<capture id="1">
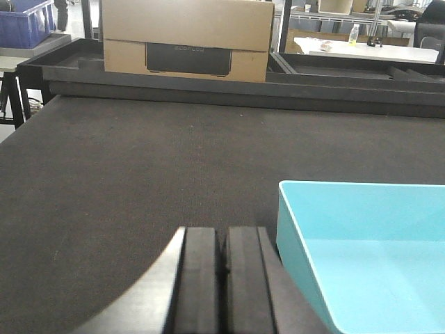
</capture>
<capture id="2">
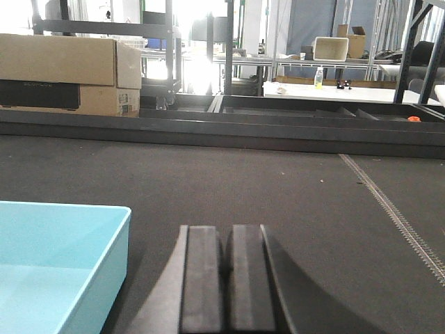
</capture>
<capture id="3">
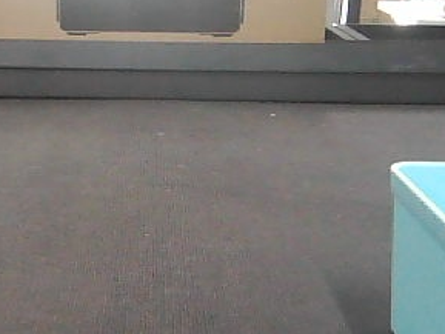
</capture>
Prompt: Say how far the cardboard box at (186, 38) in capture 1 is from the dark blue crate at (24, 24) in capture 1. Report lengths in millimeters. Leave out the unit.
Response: 733

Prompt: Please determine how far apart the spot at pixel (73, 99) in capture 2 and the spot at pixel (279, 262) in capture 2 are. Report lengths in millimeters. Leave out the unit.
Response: 1050

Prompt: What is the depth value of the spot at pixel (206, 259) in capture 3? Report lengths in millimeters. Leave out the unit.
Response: 545

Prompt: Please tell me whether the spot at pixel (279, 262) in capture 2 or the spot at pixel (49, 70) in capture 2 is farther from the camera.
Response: spot at pixel (49, 70) in capture 2

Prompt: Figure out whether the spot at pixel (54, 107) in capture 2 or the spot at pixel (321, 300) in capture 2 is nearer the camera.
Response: spot at pixel (321, 300) in capture 2

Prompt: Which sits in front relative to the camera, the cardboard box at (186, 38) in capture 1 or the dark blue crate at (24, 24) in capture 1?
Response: cardboard box

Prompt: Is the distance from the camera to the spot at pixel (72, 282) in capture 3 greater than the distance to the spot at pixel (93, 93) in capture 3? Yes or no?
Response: no

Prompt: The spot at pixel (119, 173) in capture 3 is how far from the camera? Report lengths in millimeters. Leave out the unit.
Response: 709

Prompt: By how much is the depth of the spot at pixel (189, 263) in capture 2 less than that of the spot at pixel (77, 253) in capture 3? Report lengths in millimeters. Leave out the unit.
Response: 447

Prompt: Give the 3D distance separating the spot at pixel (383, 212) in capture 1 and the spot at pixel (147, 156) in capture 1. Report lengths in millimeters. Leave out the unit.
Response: 442

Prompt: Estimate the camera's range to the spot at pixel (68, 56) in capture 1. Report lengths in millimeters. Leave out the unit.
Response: 1539

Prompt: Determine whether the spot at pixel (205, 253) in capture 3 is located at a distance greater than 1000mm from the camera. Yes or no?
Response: no

